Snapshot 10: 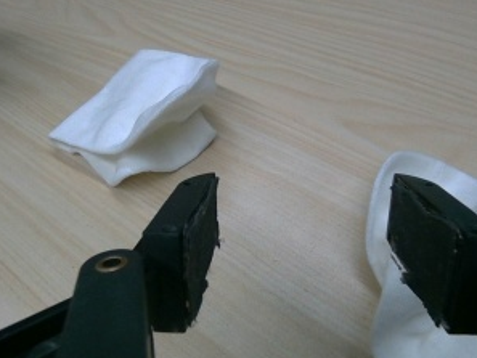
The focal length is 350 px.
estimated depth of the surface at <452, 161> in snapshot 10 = 175 millimetres
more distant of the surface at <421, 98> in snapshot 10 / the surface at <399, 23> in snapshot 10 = The surface at <399, 23> in snapshot 10
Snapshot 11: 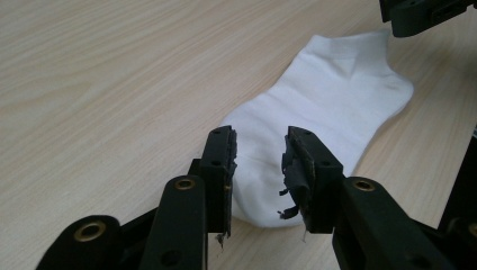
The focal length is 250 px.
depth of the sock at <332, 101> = 195 millimetres
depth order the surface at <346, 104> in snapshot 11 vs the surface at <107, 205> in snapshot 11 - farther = The surface at <346, 104> in snapshot 11
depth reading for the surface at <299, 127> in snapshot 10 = 203 millimetres
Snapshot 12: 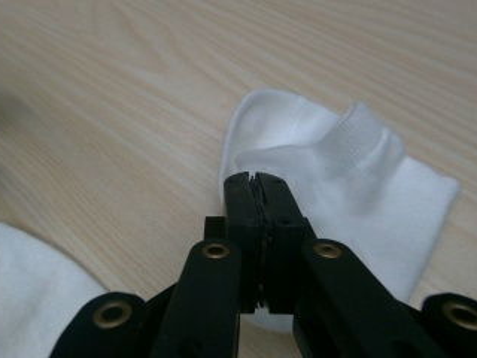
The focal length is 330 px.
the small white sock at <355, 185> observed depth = 131 millimetres
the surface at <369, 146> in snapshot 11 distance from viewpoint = 176 millimetres
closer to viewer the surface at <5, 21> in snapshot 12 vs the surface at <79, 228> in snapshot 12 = The surface at <79, 228> in snapshot 12
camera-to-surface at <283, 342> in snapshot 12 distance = 115 millimetres
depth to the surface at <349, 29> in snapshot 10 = 258 millimetres
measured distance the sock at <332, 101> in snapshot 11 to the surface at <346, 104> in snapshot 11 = 12 millimetres
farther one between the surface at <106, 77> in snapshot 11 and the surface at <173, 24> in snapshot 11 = The surface at <173, 24> in snapshot 11
